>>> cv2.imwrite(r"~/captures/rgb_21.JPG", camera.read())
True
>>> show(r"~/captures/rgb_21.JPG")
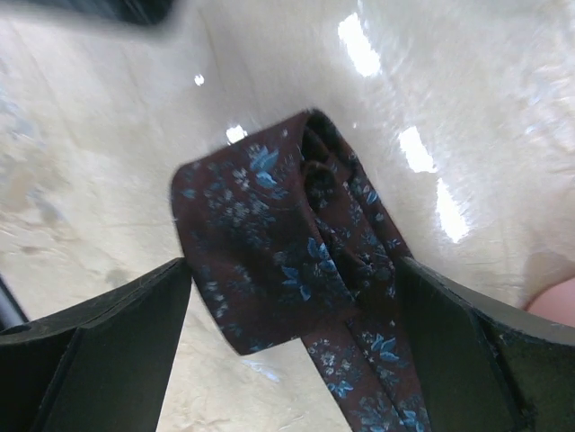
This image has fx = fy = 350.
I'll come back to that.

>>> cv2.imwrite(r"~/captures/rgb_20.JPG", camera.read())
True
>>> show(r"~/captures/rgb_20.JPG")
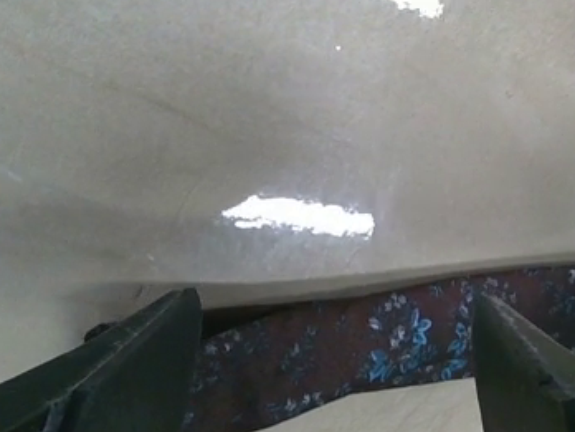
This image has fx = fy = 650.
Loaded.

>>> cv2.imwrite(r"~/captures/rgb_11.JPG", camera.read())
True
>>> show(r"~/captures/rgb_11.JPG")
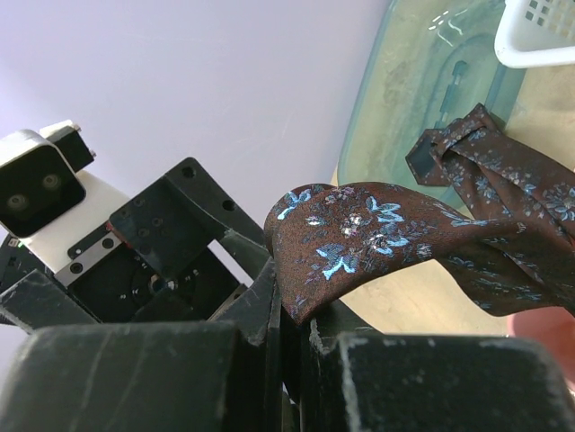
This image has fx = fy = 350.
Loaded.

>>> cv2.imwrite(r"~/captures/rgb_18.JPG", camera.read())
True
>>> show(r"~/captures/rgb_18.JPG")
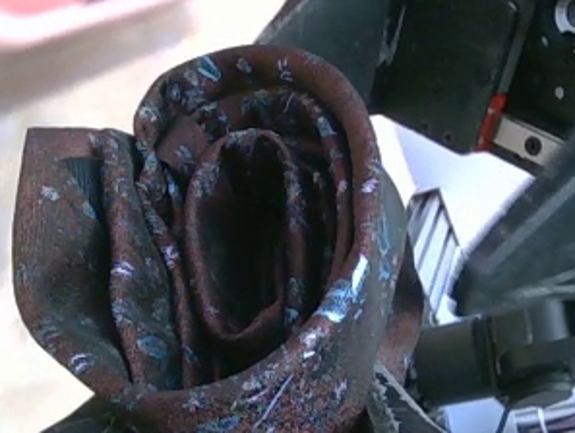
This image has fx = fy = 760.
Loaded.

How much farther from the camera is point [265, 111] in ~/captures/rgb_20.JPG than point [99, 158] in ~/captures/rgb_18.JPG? 0.058 metres.
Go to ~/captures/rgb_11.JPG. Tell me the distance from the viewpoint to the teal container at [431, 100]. 0.525 metres.
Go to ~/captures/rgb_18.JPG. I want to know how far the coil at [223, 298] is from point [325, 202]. 0.021 metres.
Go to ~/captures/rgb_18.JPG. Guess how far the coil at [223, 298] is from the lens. 0.116 metres.
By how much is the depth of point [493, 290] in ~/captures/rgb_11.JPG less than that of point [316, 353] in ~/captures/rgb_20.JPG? 0.060 metres.
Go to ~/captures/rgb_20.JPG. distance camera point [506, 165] 0.222 metres.
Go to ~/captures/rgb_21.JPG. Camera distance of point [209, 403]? 0.204 metres.
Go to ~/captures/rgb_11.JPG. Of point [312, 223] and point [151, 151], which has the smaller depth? Point [312, 223].
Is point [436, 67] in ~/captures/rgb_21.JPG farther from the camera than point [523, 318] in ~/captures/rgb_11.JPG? No.
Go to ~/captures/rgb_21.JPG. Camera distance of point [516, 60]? 0.143 metres.
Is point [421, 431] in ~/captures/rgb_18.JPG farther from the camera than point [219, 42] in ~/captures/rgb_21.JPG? No.
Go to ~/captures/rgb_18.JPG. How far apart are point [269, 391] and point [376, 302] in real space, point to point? 0.022 metres.
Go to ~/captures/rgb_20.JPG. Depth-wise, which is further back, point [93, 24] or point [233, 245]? Point [233, 245].
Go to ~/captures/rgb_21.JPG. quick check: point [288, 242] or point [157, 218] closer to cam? Point [288, 242].
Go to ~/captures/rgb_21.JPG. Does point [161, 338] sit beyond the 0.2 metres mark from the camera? No.
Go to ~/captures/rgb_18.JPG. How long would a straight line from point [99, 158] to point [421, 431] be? 0.070 metres.
